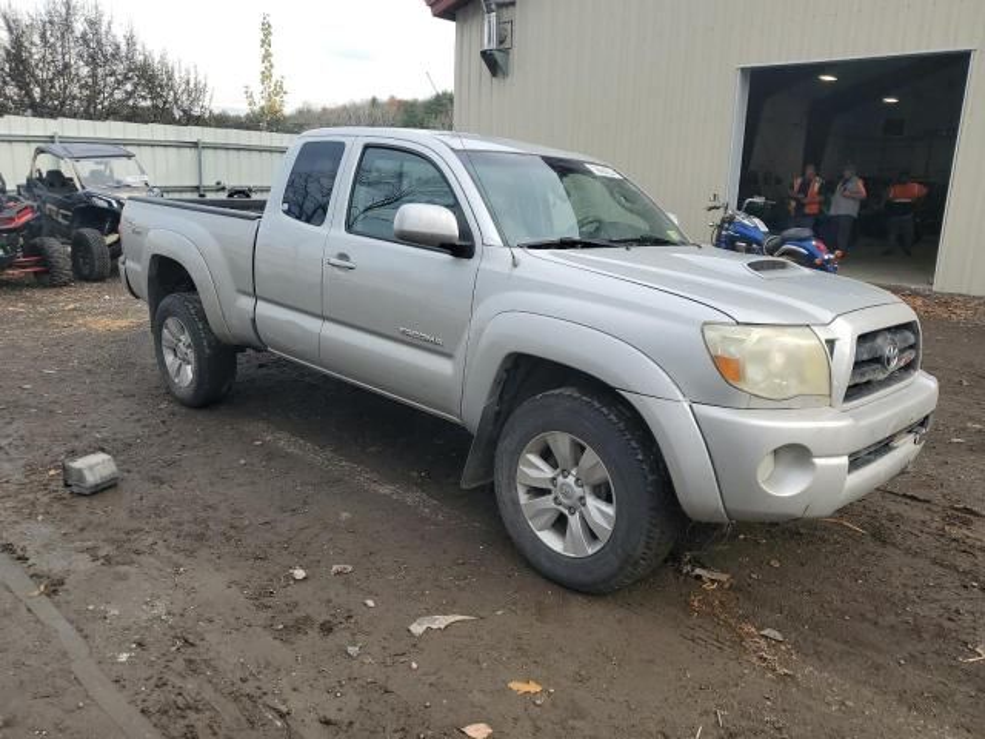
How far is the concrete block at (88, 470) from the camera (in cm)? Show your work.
Edge pixels: (63, 482), (117, 465)
True size ≈ 30.6 cm
Apparent size = √((117 − 63)² + (482 − 465)²) = 57 px
Focal length ≈ 820 px
Distance = focal length × true size ÷ apparent size = 820 × 30.6 ÷ 57 = 440.2 cm
